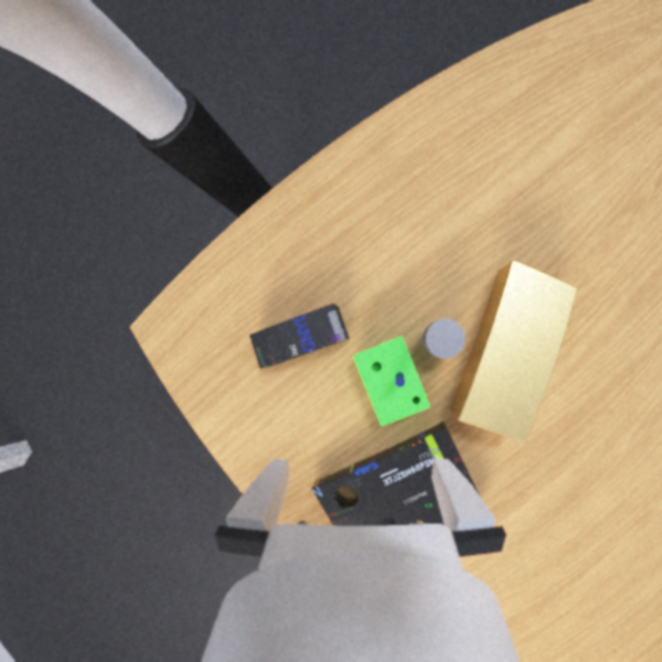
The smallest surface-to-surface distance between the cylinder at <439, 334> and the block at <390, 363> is 0.016 m.
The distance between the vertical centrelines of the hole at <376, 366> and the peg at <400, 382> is 0.021 m.
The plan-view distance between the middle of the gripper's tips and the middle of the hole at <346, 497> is 0.095 m.
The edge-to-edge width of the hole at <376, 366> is 0.009 m.
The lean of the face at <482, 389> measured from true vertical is 90 deg.
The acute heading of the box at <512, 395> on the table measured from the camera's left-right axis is 70 deg.
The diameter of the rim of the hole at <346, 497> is 0.024 m.
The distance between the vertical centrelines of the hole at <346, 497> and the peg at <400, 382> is 0.126 m.
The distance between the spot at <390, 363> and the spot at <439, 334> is 0.047 m.
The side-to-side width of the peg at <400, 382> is 0.008 m.
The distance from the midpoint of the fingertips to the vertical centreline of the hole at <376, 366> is 0.034 m.
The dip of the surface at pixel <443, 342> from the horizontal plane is 0 deg.
